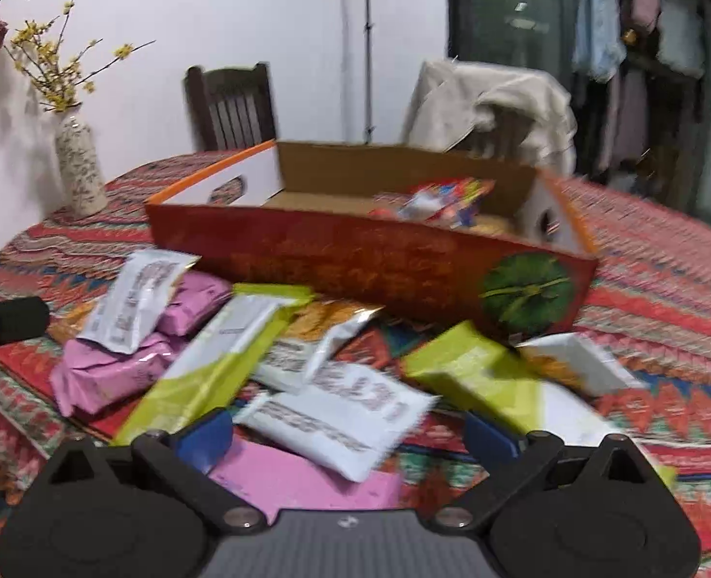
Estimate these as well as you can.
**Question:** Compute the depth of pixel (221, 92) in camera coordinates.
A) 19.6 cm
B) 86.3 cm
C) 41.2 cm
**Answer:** B

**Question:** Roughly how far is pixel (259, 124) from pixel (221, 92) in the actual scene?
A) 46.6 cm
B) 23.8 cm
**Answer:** B

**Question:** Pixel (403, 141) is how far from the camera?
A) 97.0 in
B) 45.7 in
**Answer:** B

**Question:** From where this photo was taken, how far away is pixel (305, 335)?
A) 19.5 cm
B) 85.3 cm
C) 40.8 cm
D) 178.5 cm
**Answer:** A

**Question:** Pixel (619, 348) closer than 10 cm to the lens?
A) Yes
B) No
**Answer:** B

